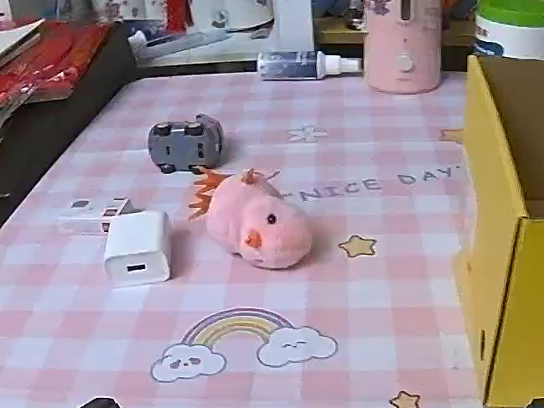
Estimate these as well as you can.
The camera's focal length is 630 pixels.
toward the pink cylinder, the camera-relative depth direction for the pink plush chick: farther
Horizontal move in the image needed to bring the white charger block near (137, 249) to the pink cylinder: right.
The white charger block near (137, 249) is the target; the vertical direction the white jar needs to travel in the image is down.
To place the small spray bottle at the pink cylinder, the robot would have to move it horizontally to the right in the image.
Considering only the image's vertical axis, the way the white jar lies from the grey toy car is up.
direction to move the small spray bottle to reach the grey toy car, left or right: left
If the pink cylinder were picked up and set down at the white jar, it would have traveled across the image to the right.
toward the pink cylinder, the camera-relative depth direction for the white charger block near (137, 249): farther
